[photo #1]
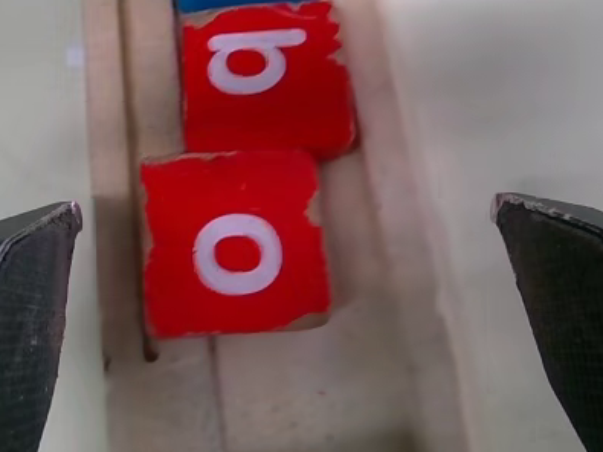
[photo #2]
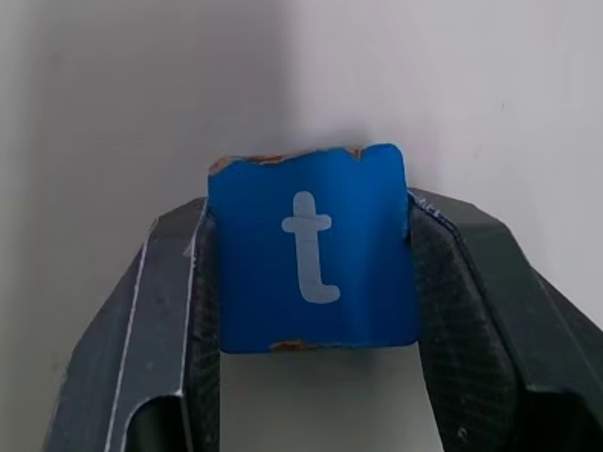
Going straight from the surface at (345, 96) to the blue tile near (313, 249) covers 33 mm.
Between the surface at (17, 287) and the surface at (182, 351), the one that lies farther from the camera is the surface at (17, 287).
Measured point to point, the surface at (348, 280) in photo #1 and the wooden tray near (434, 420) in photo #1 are 28 mm apart.
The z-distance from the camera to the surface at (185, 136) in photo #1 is 111 mm.
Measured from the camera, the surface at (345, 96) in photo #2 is 110 mm away.
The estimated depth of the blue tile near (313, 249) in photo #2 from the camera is 92 mm.
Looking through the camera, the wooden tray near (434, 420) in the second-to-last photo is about 109 mm away.
